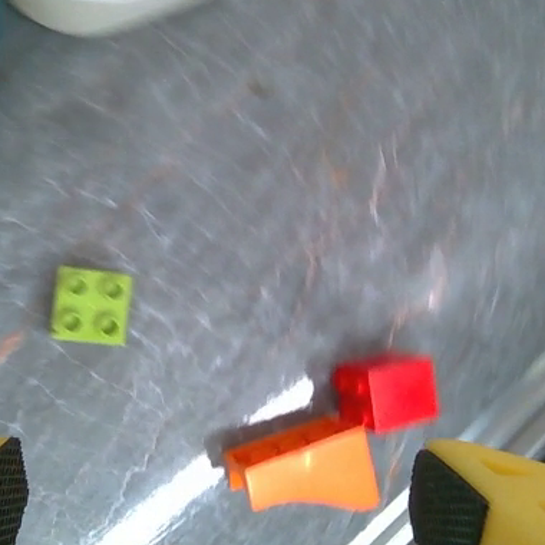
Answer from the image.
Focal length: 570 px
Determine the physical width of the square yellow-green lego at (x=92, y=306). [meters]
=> Roughly 0.033 m
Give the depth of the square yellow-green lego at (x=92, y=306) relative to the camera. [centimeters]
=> Roughly 24.9 cm
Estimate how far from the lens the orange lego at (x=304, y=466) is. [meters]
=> Roughly 0.262 m
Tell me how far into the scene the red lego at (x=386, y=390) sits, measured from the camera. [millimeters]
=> Roughly 277 mm
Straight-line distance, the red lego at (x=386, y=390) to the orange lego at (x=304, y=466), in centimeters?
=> Roughly 5.6 cm
